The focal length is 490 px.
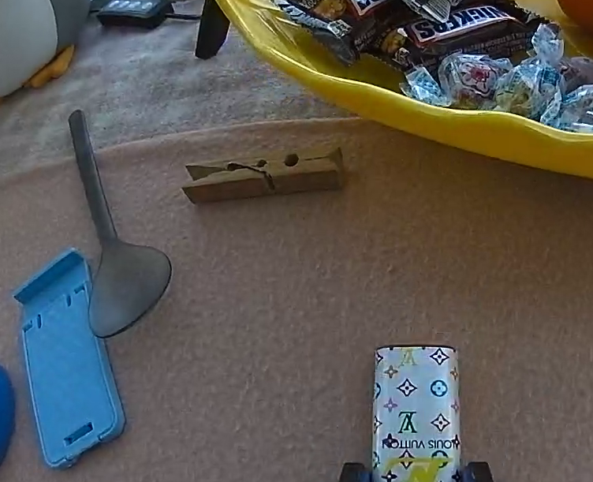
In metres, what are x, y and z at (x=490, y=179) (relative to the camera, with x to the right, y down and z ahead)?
(0.068, -0.024, 0.165)

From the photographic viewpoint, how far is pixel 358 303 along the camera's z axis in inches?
5.89

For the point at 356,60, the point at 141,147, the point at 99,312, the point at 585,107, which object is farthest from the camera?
the point at 141,147

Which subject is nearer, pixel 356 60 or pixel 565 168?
pixel 565 168

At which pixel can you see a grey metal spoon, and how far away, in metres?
[113, 246], 0.183 metres

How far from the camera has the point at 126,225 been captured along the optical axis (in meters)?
0.20

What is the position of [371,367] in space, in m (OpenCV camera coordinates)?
(0.021, 0.037, 0.137)

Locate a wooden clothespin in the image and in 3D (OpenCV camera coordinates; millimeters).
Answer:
(266, 175), at (-11, -23, 174)

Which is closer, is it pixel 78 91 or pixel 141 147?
pixel 141 147

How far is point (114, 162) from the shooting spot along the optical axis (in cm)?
22.0

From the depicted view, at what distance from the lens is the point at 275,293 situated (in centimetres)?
15.9

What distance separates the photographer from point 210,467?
0.436 feet

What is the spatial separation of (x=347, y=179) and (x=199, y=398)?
0.09 meters

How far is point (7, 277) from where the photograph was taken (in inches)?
8.00

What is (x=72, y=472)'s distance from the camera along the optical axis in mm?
143

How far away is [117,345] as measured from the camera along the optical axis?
16.5cm

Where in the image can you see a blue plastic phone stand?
(69,372)

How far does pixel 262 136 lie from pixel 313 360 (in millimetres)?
101

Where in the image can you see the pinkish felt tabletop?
(570, 293)

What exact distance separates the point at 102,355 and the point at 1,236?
0.11m

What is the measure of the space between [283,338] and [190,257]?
0.05 m
